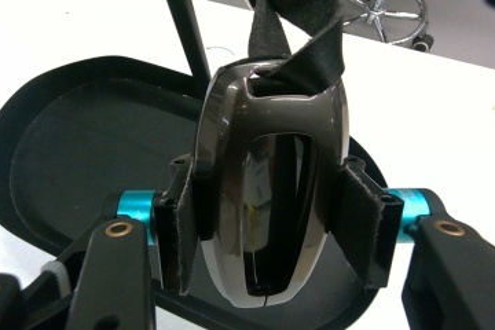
(1) Jaw opening for the glossy fob at (271, 150)?
Solution: About 4.3 centimetres.
(2) How far away from the viewer does the glossy fob at (271, 150) sit?
Solution: 8.5 centimetres from the camera.
